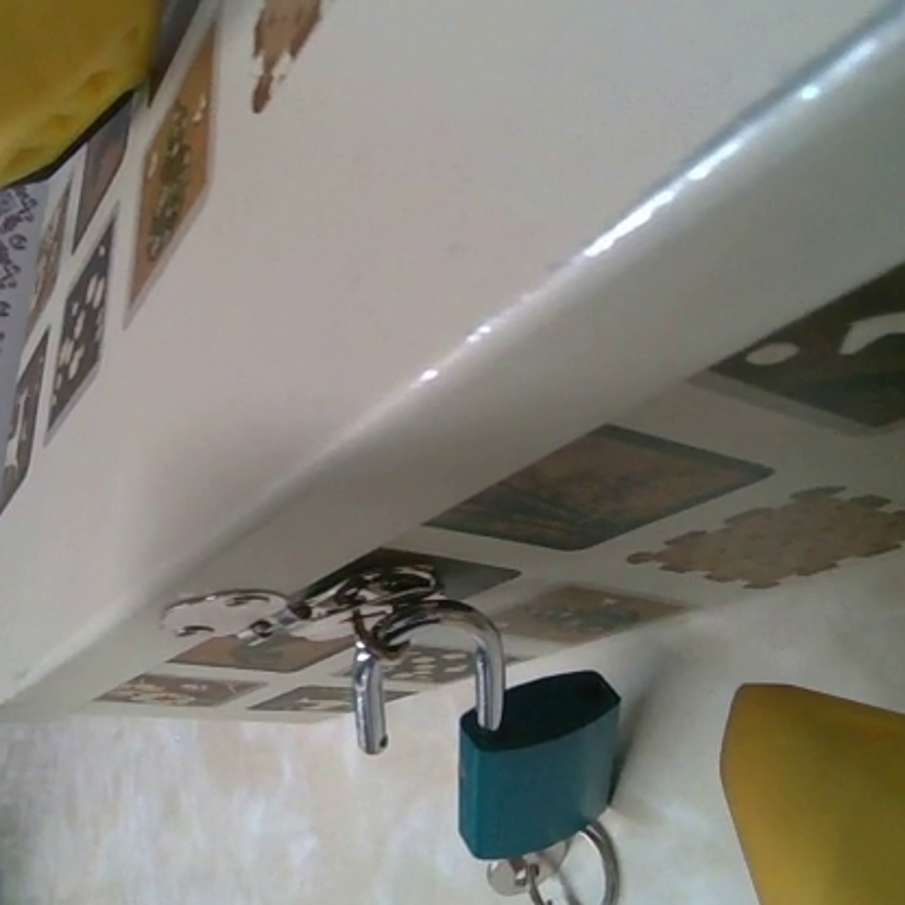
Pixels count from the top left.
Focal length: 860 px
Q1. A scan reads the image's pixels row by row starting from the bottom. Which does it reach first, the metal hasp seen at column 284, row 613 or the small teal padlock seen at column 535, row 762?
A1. The small teal padlock.

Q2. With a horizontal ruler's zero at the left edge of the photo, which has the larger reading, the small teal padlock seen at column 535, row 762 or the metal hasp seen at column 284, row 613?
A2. The small teal padlock.

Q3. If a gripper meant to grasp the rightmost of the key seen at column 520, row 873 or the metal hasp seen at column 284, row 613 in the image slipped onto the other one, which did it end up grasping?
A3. The metal hasp.

